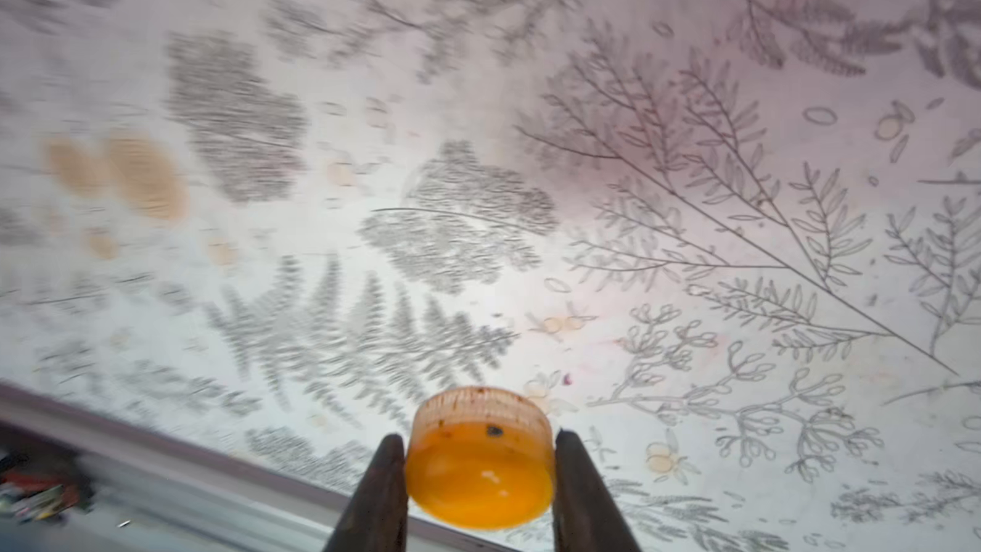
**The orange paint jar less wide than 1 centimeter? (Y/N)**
N

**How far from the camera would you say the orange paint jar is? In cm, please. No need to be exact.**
8 centimeters.

